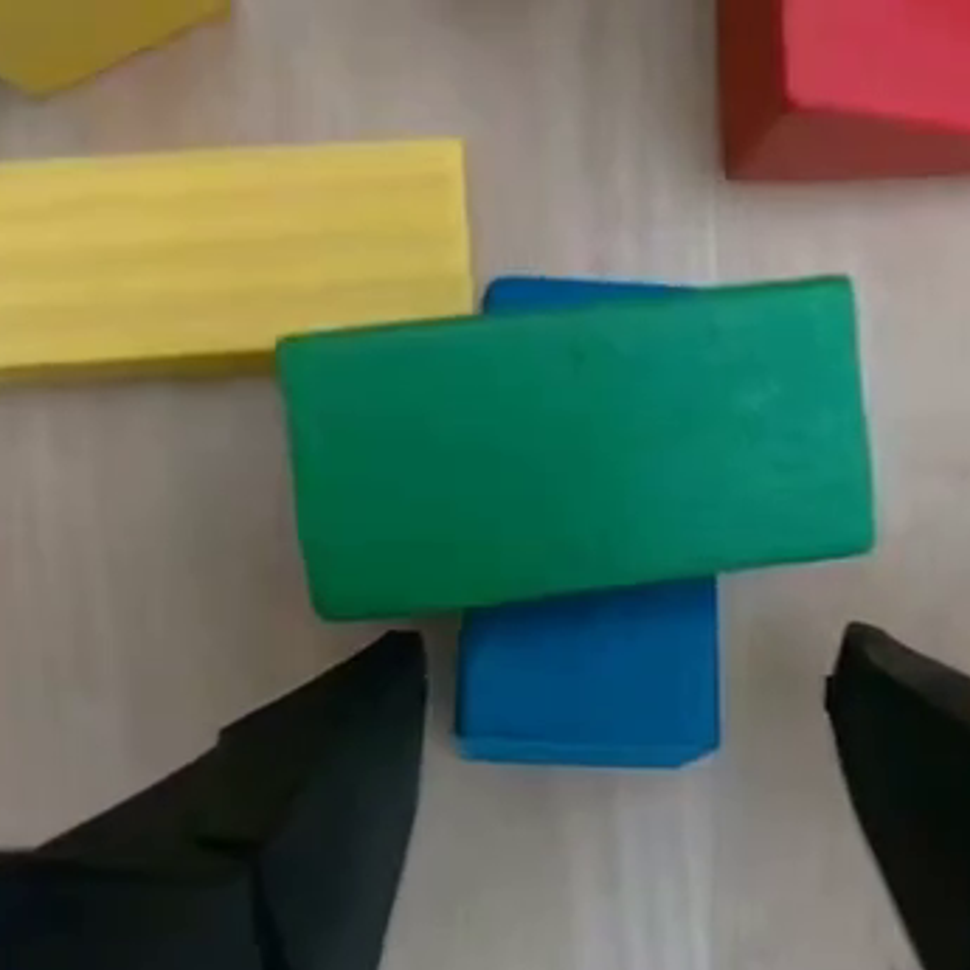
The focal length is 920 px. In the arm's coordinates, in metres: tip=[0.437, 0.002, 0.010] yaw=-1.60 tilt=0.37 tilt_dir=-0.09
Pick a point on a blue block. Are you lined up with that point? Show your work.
Blue block: at (591, 670)
Spot straight below the gripper: (642, 664)
Error right in the picture: about -0.006 m
Error up in the picture: about 0.001 m
Picture right, in the arm's axes = (cos(yaw), sin(yaw)) = (cos(-1.60), sin(-1.60)) = (-0.029, -1.000)
Picture up, in the arm's axes = (-sin(yaw), cos(yaw)) = (1.000, -0.029)
Move = error right * picture right + error up * picture up = -0.006 * (-0.029, -1.000) + 0.001 * (1.000, -0.029) = (0.001, 0.006) m
Target = tip + move = (0.437, 0.002) + (0.001, 0.006) = (0.438, 0.008) m
Length of the move = sqrt(0.001^2 + 0.006^2) = 0.006 m
Lined up (within 0.02 m)? 0.006 < 0.02, so yes
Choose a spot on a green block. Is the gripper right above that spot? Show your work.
Green block: at (574, 445)
Spot straight below the gripper: (642, 664)
Error right in the picture: about -0.009 m
Error up in the picture: about 0.025 m
Picture right, in the arm's axes = (cos(yaw), sin(yaw)) = (cos(-1.60), sin(-1.60)) = (-0.029, -1.000)
Picture up, in the arm's axes = (-sin(yaw), cos(yaw)) = (1.000, -0.029)
Move = error right * picture right + error up * picture up = -0.009 * (-0.029, -1.000) + 0.025 * (1.000, -0.029) = (0.025, 0.008) m
Target = tip + move = (0.437, 0.002) + (0.025, 0.008) = (0.462, 0.010) m
Length of the move = sqrt(0.025^2 + 0.008^2) = 0.026 m
Lined up (within 0.02 m)? 0.026 >= 0.02, so no
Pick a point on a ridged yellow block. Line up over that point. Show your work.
Ridged yellow block: at (153, 254)
Spot straight below the gripper: (642, 664)
Error right in the picture: about -0.056 m
Error up in the picture: about 0.047 m
Picture right, in the arm's axes = (cos(yaw), sin(yaw)) = (cos(-1.60), sin(-1.60)) = (-0.029, -1.000)
Picture up, in the arm's axes = (-sin(yaw), cos(yaw)) = (1.000, -0.029)
Move = error right * picture right + error up * picture up = -0.056 * (-0.029, -1.000) + 0.047 * (1.000, -0.029) = (0.049, 0.055) m
Target = tip + move = (0.437, 0.002) + (0.049, 0.055) = (0.486, 0.057) m
Length of the move = sqrt(0.049^2 + 0.055^2) = 0.074 m
Lined up before the move (within 0.02 m)? 0.074 >= 0.02, so no
